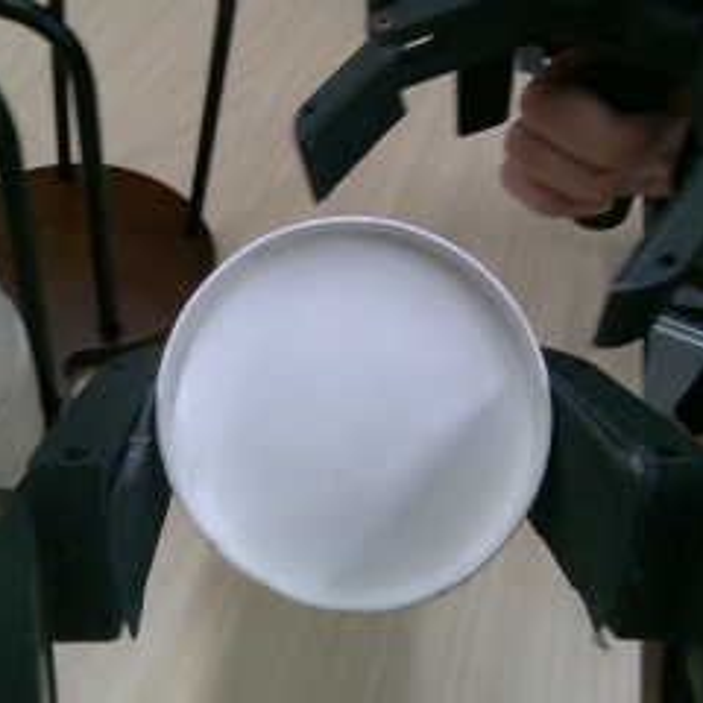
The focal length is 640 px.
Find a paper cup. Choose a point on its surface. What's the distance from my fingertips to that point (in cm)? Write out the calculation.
Where the fingertips would meet: pixel (335, 394), depth ≈ 11.4 cm
Paper cup: pixel (352, 385), depth ≈ 8.5 cm
Ahead = object depth - fingertip depth = 8.5 - 11.4 = -2.9 cm
Right of the fingertips ≈ 0.0 cm
Down from the fingertips ≈ -0.3 cm
Distance = √(ahead² + right² + down²) = √((-2.9)² + 0.0² + (-0.3)²) = 2.9 cm
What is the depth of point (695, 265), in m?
0.12
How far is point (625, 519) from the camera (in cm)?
7.0
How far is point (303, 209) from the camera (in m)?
0.32
